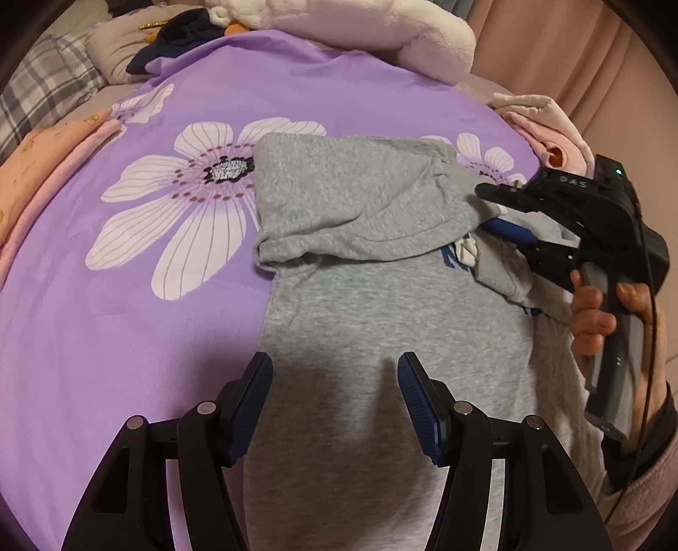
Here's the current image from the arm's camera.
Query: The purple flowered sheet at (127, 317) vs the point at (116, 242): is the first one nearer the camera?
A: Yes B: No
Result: A
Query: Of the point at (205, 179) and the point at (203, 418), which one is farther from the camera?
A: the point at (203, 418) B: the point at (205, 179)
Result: B
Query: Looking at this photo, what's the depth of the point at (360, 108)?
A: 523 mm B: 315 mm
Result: B
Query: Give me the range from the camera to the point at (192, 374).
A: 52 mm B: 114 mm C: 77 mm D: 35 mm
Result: B
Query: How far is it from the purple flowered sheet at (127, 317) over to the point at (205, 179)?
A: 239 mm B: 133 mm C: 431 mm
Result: B
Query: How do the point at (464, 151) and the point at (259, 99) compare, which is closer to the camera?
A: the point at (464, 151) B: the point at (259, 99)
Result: B
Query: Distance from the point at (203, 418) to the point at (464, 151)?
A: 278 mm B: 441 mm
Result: B
